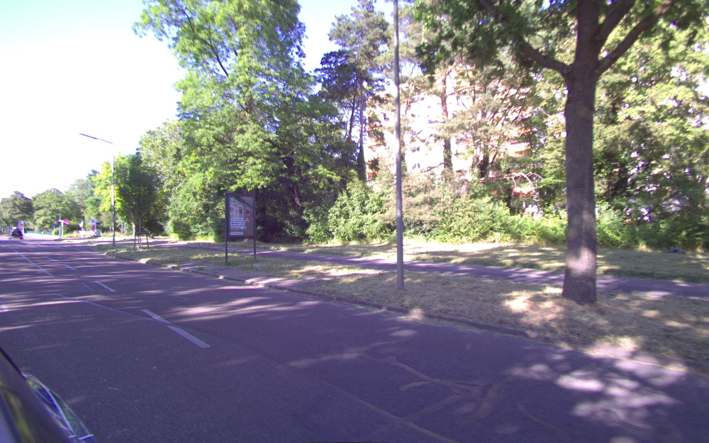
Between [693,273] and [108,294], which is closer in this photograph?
[108,294]

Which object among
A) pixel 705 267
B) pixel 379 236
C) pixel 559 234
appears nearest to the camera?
pixel 705 267

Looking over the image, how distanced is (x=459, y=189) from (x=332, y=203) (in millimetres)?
9583

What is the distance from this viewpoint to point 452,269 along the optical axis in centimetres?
1241

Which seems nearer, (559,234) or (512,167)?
(559,234)

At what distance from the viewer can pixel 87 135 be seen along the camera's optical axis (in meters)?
28.9

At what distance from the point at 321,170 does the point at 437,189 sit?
366 inches

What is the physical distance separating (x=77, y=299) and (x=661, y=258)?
1756cm

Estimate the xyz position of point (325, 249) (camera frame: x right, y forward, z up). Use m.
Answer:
(-1.47, 22.48, -1.69)

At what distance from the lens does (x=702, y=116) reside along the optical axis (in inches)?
721

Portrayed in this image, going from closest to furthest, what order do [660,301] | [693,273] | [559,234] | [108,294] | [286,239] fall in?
1. [660,301]
2. [108,294]
3. [693,273]
4. [559,234]
5. [286,239]

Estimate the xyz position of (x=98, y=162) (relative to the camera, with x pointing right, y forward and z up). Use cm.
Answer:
(-3462, 5083, 777)

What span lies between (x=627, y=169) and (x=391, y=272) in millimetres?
18050

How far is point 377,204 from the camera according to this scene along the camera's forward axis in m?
25.3

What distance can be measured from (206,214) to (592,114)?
1275 inches

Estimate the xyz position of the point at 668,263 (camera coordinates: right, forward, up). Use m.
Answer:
(10.17, 11.74, -1.33)

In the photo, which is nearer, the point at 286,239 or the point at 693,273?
the point at 693,273

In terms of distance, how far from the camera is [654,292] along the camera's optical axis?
26.2ft

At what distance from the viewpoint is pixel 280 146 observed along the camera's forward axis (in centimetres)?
2983

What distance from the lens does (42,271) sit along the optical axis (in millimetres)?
13524

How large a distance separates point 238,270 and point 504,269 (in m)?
9.40

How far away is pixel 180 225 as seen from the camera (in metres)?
39.4

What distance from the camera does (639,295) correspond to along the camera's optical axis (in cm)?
716
